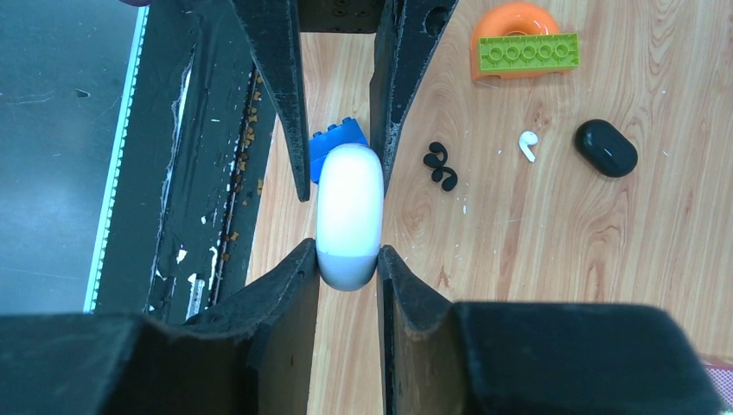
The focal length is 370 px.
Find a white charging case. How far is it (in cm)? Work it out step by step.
Location: (349, 216)
Opposite edges: (346, 290), (352, 144)
Size in the image = sqrt((352 - 346)^2 + (290 - 144)^2) = 146 px
Real size: about 5.0 cm
Depth = focal length * real size / size in the image = 370 * 5.0 / 146 = 12.7 cm
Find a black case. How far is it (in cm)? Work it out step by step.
Location: (606, 148)
Opposite edges: (581, 125), (630, 171)
Size in the image = sqrt((630 - 581)^2 + (171 - 125)^2) = 67 px
Real size: about 6.6 cm
Depth = focal length * real size / size in the image = 370 * 6.6 / 67 = 36.4 cm
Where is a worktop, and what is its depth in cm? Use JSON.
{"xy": [553, 259], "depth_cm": 38.6}
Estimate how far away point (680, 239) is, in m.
0.385
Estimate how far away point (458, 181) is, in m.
0.386
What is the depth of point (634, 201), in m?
0.385
